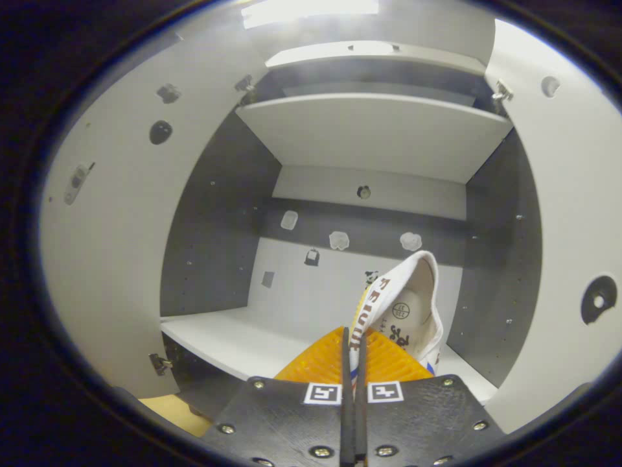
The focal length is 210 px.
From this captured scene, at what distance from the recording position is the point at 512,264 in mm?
174

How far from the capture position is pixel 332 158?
0.476m

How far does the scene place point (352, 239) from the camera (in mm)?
468

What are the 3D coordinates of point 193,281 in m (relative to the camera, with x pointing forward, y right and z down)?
(0.335, -0.225, 0.097)

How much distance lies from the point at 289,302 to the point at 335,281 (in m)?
0.129

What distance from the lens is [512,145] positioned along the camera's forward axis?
6.90 inches

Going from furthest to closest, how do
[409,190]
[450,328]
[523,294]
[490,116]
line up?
[409,190] > [450,328] > [490,116] > [523,294]

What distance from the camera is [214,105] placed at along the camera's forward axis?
0.863 ft

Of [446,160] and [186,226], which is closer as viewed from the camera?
[186,226]

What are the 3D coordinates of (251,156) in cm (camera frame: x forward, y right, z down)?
(43.4, -14.2, -19.6)

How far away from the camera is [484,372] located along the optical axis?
14.6cm

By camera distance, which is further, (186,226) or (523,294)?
(186,226)

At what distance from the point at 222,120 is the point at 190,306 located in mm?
384

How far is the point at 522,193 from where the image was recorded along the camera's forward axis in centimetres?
16.3

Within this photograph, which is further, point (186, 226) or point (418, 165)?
point (418, 165)

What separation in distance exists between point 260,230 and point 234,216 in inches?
4.42

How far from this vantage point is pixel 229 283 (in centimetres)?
44.0

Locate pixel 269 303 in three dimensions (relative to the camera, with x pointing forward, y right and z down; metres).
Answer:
(0.492, -0.111, 0.196)

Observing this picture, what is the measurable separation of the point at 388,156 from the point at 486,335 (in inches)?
17.31

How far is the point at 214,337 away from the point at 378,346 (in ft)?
0.923

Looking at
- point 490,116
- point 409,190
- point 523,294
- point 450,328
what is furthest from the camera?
point 409,190

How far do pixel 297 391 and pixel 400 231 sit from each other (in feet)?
1.431

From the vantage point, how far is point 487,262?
0.253m
